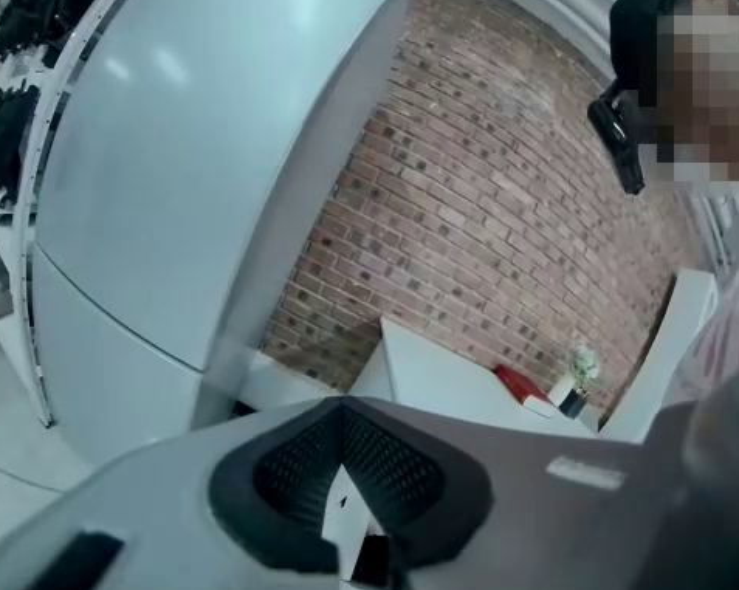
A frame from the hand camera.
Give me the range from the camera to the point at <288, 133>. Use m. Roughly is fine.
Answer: Approximately 0.22 meters.
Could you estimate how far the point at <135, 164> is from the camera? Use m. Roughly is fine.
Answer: Looks like 0.19 meters.
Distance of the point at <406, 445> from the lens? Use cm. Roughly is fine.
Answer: 7 centimeters or so.
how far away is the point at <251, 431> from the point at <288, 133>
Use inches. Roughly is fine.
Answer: Looks like 11 inches.
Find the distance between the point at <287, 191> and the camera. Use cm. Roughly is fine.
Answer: Maybe 29 centimeters.
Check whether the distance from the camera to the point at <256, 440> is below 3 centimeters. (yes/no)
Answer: No
